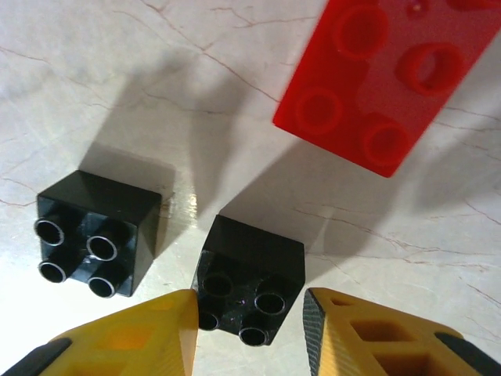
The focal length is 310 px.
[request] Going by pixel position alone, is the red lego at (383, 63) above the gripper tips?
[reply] Yes.
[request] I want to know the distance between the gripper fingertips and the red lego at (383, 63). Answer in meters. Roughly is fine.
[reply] Around 0.07 m.
